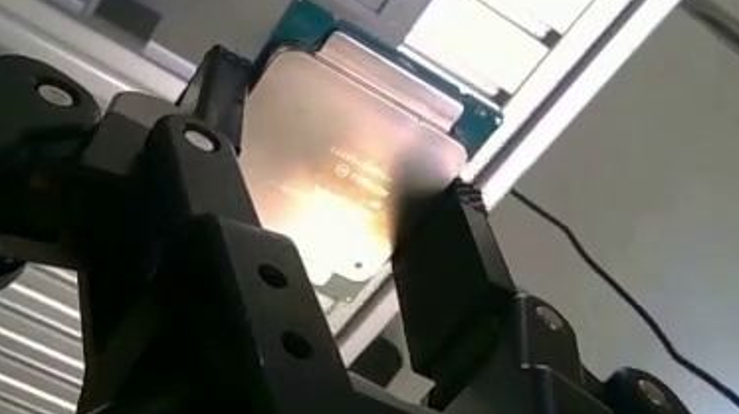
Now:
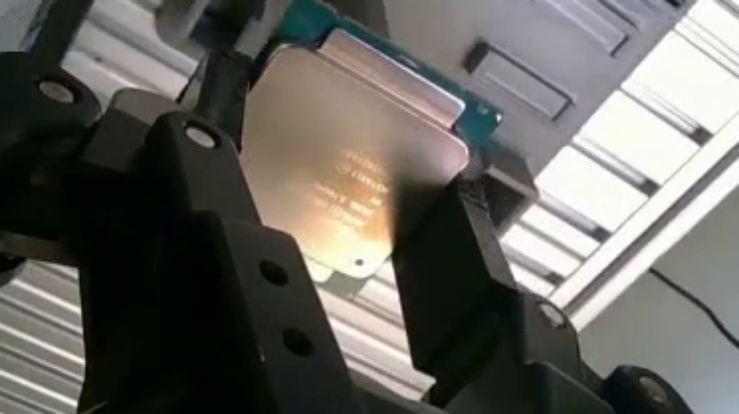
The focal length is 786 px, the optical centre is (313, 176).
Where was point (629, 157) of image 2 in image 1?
[473, 62]
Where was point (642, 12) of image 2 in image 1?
out of view
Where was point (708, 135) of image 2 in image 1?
[557, 37]
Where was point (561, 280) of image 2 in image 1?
hidden
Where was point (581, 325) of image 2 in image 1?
hidden
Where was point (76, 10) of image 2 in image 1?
out of view
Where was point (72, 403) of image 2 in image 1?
out of view
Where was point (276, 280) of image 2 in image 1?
on the gripper
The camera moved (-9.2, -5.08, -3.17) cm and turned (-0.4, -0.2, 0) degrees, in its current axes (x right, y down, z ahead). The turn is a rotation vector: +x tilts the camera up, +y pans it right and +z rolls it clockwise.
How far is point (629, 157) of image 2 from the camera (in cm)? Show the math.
In image 1: (473, 62)
Lens distortion: small
With the camera's turn undone = (473, 62) rotated by (0.4, 0.2, 0) degrees = (476, 56)
Parallax in x = 476 - 629 = -153 px
Pixels from centre = 476 - 313 = 163 px
Depth = (focal length * move right - pixels from centre * move ahead) / parallax = (786 * (-9.2) - 163 * (-3.17)) / (-153) = (-7231.2 - (-516.71)) / (-153) = -6714.49 / (-153) = 43.9 cm
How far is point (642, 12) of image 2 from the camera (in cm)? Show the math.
In image 1: out of view, so can't triangulate
Depth by eye: about 38.3 cm
